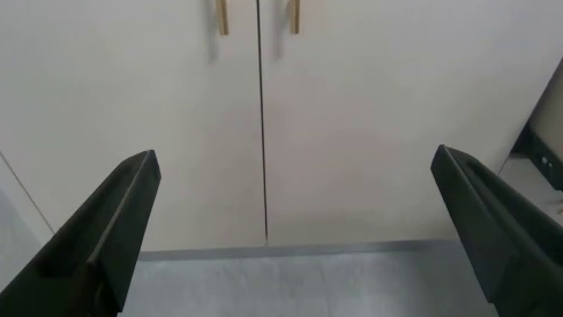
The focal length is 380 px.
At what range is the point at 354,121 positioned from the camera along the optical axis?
0.577 m

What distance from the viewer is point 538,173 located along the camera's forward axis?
2.259ft

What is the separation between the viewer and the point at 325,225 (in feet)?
2.492

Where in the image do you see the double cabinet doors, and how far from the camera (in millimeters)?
(265,103), 542 millimeters

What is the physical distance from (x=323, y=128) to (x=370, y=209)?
23.3cm

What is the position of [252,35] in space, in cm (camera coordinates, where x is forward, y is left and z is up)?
(47.2, 3.6, 15.3)

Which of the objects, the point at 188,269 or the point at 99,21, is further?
the point at 188,269

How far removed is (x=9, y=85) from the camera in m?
0.482

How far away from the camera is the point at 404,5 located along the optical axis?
18.19 inches

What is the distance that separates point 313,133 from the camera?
0.587 meters

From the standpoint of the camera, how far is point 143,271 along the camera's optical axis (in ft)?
2.855

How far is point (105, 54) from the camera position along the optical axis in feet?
1.539

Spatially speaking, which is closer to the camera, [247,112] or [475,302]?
[247,112]

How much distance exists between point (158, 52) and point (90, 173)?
25.5cm

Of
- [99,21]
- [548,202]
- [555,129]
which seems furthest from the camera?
[548,202]

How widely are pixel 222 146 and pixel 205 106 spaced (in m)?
0.078

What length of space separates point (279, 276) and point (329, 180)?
1.073 feet

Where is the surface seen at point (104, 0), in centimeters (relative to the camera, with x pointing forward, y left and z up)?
(42.6, 20.1, 18.0)
